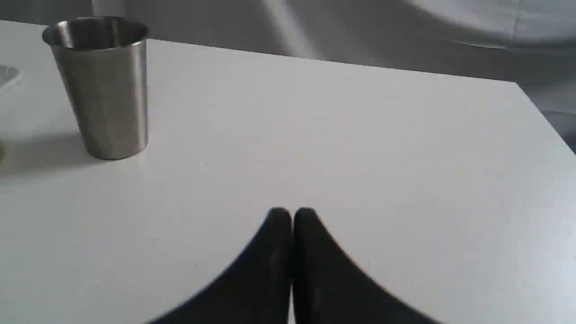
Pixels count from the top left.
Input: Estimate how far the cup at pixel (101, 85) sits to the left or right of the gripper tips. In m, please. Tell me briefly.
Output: Approximately 0.163 meters to the left.
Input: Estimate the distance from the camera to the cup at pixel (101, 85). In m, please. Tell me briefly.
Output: 0.346 meters or so.
